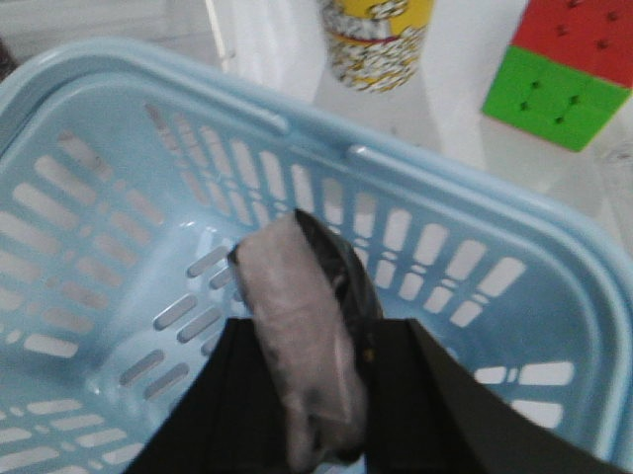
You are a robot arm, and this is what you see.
[INFO] farther from viewpoint the surface at (209, 133) vs the surface at (615, 269): the surface at (209, 133)
[INFO] the surface at (307, 75) observed depth: 18.0 in
[INFO] depth reading for the surface at (319, 377): 3.9 in
[INFO] distance from camera to the surface at (372, 178): 9.1 in
